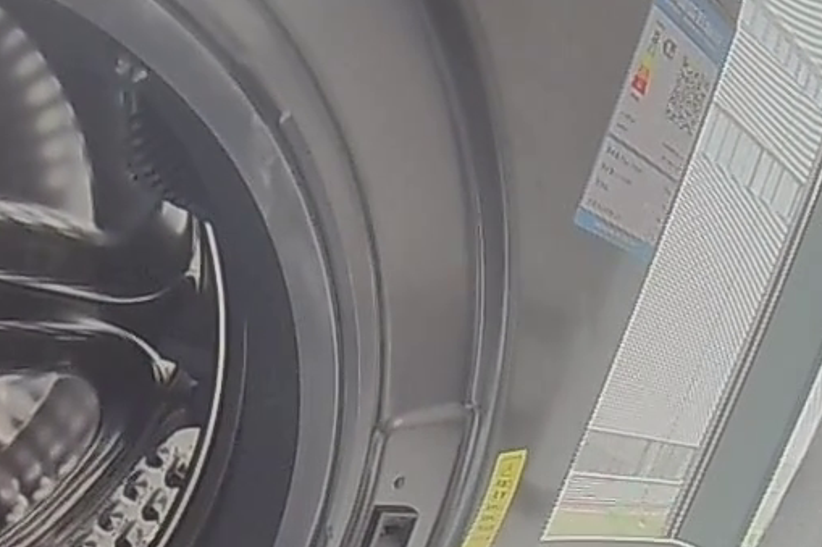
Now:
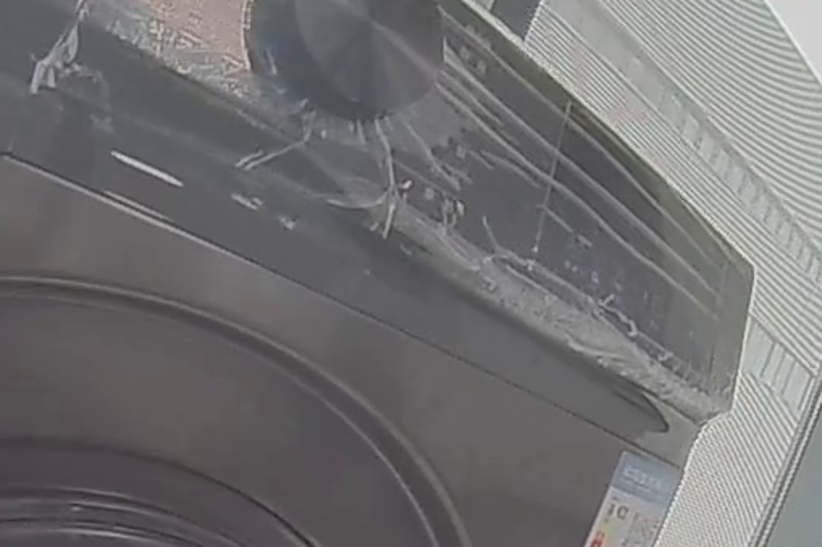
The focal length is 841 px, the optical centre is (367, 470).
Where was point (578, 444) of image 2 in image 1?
out of view
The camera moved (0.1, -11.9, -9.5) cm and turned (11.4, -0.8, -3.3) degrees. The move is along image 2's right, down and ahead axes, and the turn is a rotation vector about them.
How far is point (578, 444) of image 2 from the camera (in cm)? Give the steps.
Same point in image 1: out of view, so can't triangulate
Estimated depth ≈ 38.2 cm
